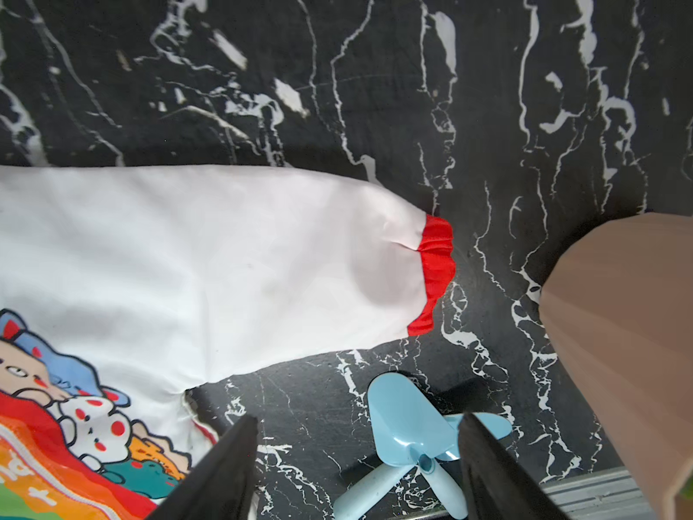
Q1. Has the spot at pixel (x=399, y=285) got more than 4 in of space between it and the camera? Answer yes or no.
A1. Yes.

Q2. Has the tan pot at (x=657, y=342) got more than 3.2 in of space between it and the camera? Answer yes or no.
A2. Yes.

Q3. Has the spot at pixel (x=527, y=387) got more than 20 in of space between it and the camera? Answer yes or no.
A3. No.

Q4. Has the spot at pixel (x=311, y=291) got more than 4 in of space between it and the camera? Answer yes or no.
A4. Yes.

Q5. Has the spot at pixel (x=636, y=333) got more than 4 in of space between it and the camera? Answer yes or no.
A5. Yes.

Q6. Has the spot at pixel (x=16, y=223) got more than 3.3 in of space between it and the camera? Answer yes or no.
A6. Yes.

